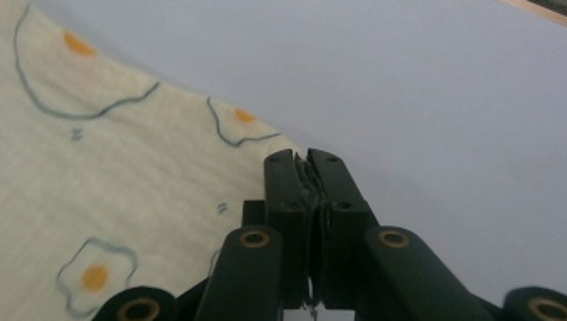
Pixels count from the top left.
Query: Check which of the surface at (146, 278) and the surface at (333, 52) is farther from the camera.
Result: That would be the surface at (333, 52).
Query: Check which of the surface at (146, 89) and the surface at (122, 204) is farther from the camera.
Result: That would be the surface at (146, 89).
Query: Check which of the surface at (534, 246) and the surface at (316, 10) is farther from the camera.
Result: That would be the surface at (316, 10).
